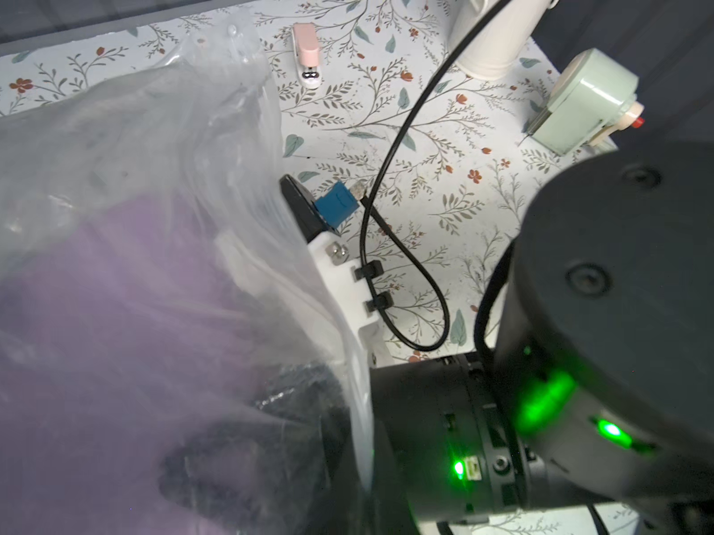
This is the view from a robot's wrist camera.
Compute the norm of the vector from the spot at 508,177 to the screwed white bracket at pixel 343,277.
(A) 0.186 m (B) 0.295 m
(B)
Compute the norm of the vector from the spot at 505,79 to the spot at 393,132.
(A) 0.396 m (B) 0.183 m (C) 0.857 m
(B)
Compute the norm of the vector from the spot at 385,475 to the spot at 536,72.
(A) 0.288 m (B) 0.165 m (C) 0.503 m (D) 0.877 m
(C)
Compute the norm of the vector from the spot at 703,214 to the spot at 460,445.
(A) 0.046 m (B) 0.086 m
(B)
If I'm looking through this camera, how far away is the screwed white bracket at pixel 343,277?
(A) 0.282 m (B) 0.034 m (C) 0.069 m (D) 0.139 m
(D)
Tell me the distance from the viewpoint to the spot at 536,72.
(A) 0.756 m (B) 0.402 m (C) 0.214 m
(B)
